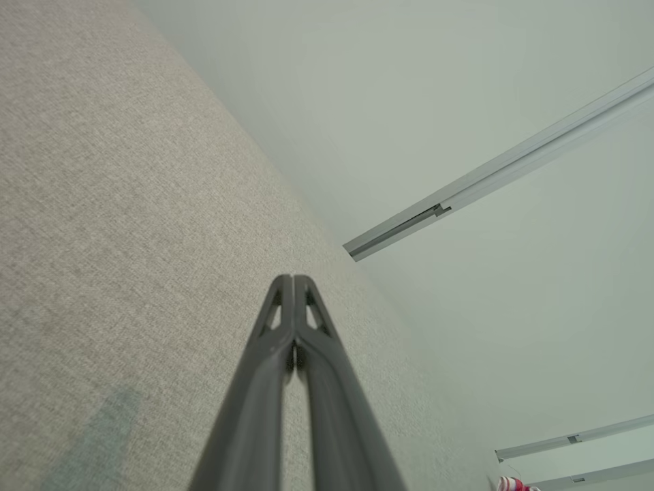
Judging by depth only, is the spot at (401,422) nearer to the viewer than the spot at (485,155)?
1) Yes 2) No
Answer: 1) Yes
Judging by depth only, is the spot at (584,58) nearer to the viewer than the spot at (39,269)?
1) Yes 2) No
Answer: 2) No
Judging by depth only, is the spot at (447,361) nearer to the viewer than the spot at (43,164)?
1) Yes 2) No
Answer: 2) No
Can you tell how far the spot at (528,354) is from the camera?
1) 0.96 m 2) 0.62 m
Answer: 1) 0.96 m
